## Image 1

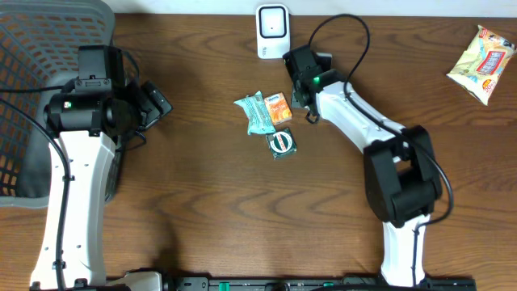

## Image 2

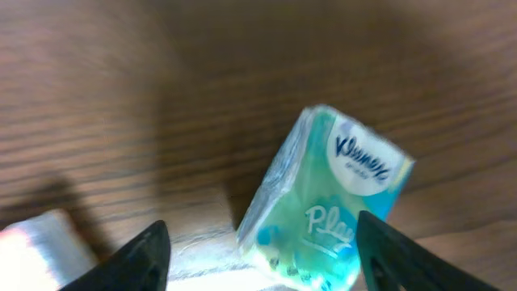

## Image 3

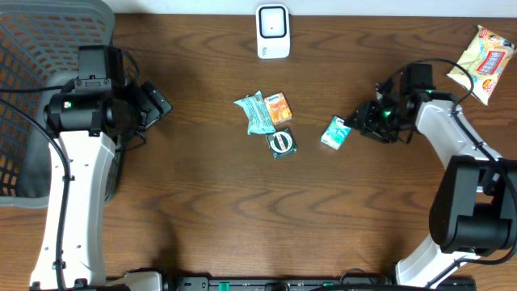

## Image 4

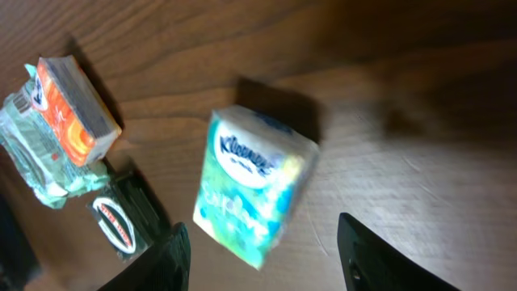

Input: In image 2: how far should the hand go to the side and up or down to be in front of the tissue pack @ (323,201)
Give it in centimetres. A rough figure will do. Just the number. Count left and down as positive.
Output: -3, -1
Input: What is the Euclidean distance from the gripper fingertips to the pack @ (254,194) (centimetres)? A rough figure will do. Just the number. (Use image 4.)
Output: 3
